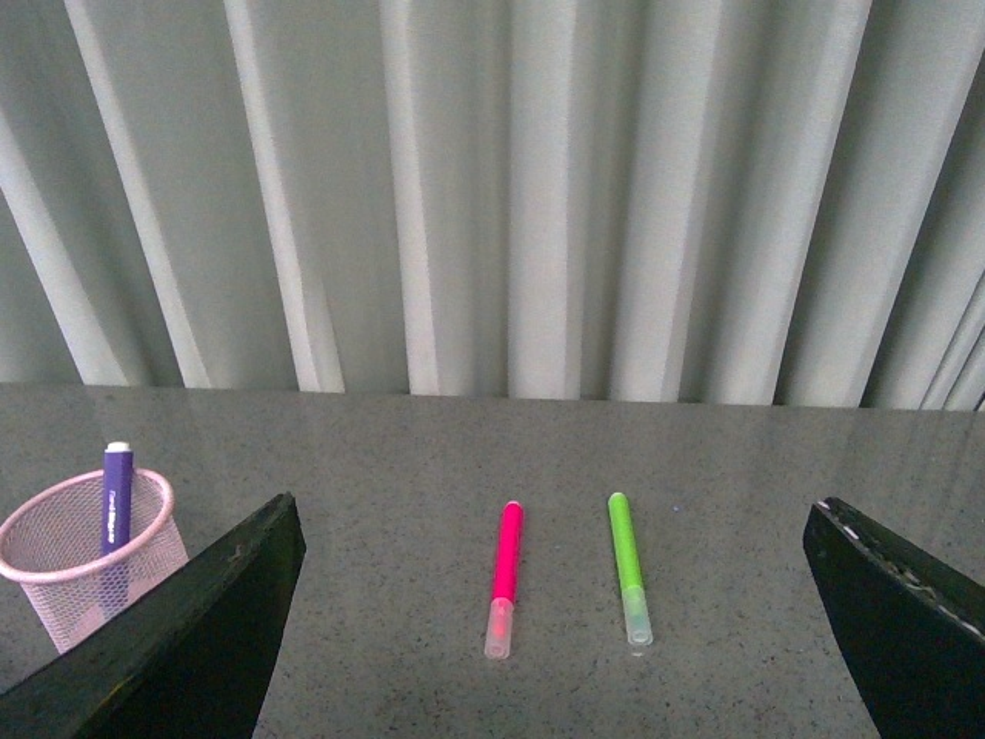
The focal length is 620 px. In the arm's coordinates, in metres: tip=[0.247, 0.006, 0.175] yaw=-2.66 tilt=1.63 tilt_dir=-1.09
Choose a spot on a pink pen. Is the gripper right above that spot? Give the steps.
Pink pen: pixel (504, 575)
Spot straight below the gripper: below the image
Offset right in the image ≈ -0.008 m
Offset up in the image ≈ 0.235 m
Image right, in the arm's axes = (cos(yaw), sin(yaw)) = (cos(-2.66), sin(-2.66)) = (-0.886, -0.463)
Image up, in the arm's axes = (-sin(yaw), cos(yaw)) = (0.463, -0.886)
Move = offset right · image right + offset up · image up = -0.008 · (-0.886, -0.463) + 0.235 · (0.463, -0.886) = (0.116, -0.205) m
Target = tip + move = (0.247, 0.006) + (0.116, -0.205) = (0.363, -0.199) m
Length of the move = √(0.116² + (-0.205)²) = 0.236 m
Lined up (within 0.02 m)? 0.236 ≥ 0.02, so no
